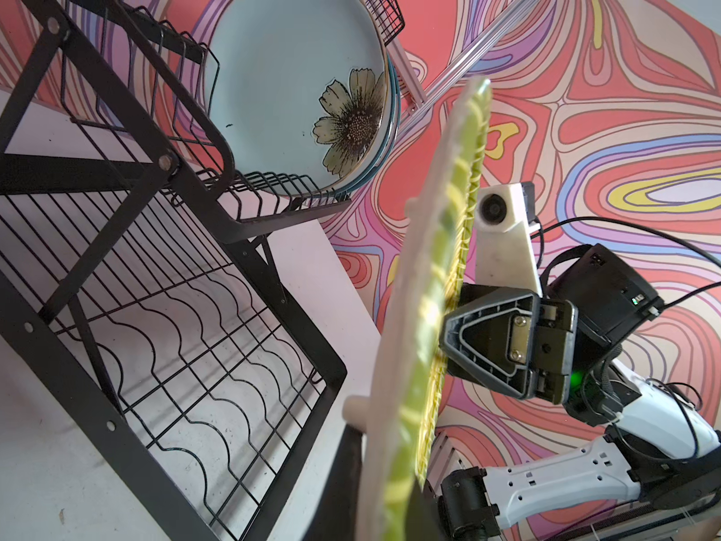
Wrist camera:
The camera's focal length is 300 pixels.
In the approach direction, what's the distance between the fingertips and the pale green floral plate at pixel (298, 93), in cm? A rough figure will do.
Approximately 30 cm
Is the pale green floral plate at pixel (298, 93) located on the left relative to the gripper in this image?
Yep
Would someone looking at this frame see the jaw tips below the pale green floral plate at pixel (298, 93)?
Yep
